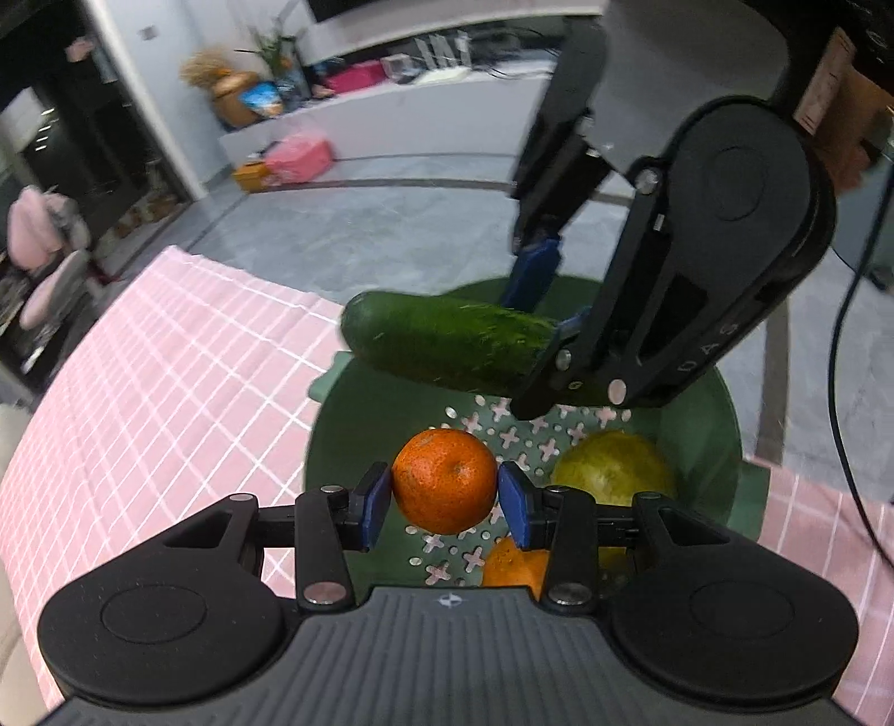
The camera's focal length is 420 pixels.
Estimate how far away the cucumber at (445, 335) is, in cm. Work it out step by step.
True span ≈ 3.0 cm
Edge pixels: (436, 385), (453, 297)
Span in pixels = √((453 − 436)² + (385 − 297)²) = 90 px
Distance = focal length × true span / span in pixels = 420 × 3.0 / 90 = 14.0 cm
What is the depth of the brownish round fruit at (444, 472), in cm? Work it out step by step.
True span ≈ 3.7 cm
Edge pixels: (444, 429), (444, 534)
Span in pixels = 534 − 429 = 105 px
Distance = focal length × true span / span in pixels = 420 × 3.7 / 105 = 14.8 cm
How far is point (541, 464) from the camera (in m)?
0.23
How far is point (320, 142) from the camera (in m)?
1.76
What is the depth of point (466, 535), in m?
0.21
